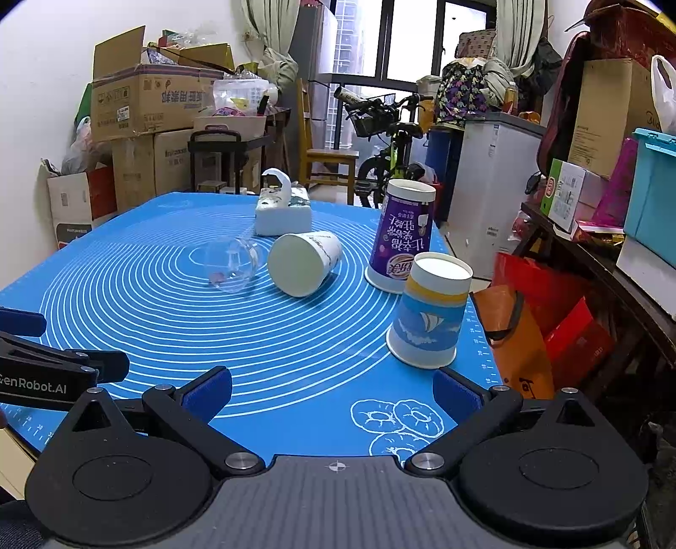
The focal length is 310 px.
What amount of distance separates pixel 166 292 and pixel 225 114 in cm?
77.6

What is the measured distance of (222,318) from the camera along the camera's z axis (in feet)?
0.997

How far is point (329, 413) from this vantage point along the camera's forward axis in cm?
21.9

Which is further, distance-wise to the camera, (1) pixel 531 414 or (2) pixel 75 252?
(2) pixel 75 252

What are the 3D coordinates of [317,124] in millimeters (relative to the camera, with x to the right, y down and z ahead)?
(-169, -1443, 2371)

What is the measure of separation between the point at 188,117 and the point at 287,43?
1.122 m

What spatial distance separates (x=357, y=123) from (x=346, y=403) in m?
1.537

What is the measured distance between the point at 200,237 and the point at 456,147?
190.5 cm

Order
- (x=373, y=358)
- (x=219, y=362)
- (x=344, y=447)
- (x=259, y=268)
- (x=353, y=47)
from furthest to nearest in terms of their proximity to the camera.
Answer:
(x=353, y=47), (x=259, y=268), (x=373, y=358), (x=219, y=362), (x=344, y=447)

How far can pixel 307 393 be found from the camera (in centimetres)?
23.3

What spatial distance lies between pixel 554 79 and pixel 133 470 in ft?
7.261

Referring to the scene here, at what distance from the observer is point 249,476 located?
0.171ft

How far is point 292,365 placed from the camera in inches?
10.10

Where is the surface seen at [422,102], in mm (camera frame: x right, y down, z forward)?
(638, -1457, 1991)

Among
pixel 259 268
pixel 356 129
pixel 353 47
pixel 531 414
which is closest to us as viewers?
pixel 531 414

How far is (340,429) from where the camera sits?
0.207 metres

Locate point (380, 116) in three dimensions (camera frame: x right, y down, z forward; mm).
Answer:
(210, -895, 1377)

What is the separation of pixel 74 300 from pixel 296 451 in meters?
0.333

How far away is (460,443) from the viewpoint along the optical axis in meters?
0.063

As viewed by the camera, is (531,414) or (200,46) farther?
(200,46)

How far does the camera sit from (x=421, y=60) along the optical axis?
236.3cm

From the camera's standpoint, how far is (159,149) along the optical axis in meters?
0.815

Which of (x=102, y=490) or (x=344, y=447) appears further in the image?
(x=344, y=447)
